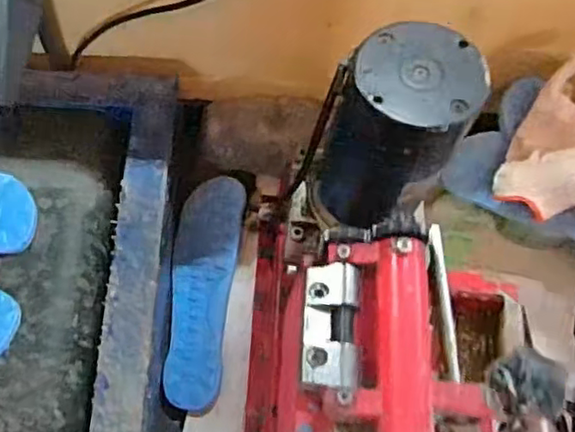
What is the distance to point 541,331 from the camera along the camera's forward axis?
0.674 meters

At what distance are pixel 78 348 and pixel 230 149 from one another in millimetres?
254

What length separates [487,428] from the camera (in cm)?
41.3

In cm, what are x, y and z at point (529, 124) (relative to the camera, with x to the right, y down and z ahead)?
(21.3, -8.2, 60.4)

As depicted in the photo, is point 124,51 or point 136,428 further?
point 124,51

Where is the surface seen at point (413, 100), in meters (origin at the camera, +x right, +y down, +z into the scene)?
(0.077, -0.074, 0.416)

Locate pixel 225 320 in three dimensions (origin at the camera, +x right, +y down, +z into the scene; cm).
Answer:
(-6.7, 10.8, 63.1)

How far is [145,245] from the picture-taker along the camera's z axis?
1.780ft

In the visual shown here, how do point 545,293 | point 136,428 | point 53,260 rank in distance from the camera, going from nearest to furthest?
1. point 136,428
2. point 53,260
3. point 545,293

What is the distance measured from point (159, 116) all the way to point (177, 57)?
7.4cm

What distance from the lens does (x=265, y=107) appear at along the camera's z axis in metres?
0.668

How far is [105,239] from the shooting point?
56.8 centimetres

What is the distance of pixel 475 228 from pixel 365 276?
302 mm

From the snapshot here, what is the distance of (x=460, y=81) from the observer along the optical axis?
0.423 metres

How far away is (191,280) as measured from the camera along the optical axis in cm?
65.2

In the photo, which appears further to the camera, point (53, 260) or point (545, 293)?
point (545, 293)

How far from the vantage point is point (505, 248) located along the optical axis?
0.689m

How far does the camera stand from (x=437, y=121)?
0.410 meters

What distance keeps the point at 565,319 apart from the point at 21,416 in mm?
537

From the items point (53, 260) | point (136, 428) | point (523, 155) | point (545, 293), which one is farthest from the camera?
point (545, 293)

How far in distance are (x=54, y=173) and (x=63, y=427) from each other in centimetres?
23.7

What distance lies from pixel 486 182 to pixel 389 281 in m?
0.243
